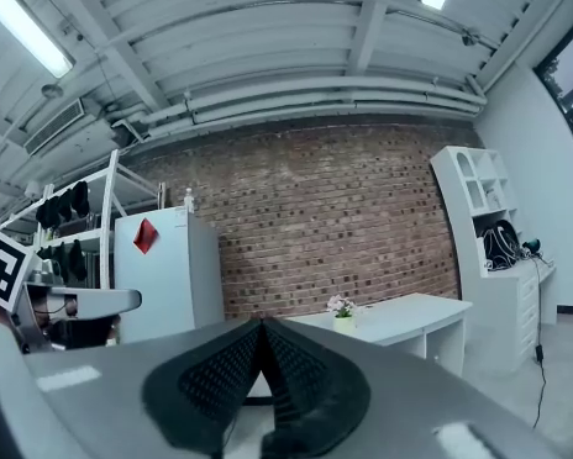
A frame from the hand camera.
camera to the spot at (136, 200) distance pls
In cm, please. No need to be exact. 140
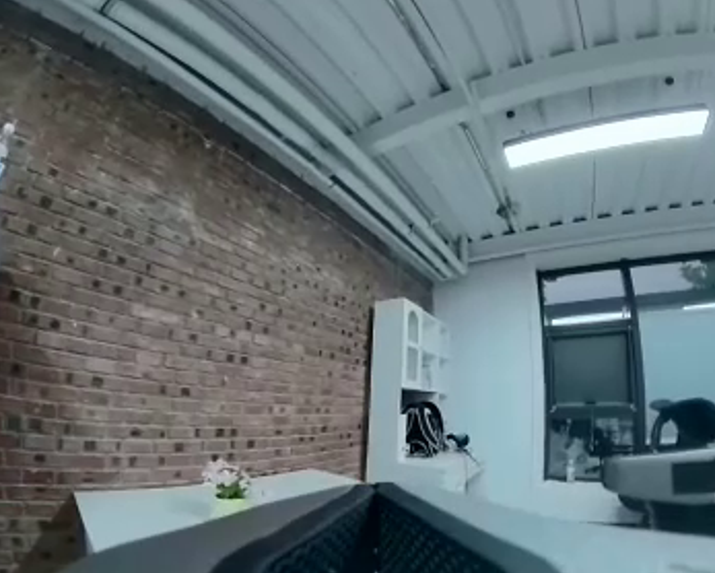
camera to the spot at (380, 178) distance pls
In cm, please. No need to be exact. 191
